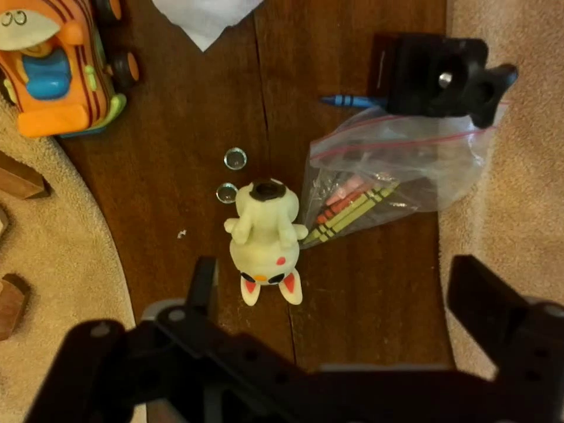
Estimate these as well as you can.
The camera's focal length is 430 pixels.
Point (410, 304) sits four hundred thirty-seven millimetres from the camera.
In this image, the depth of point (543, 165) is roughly three hundred seventy-three millimetres.
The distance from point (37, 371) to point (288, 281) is two hundred eighty-seven millimetres.
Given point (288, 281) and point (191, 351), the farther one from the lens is point (288, 281).
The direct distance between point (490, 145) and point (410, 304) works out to one hundred sixty-nine millimetres.
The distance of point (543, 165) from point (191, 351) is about three hundred sixty-nine millimetres.
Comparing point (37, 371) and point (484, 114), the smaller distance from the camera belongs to point (484, 114).
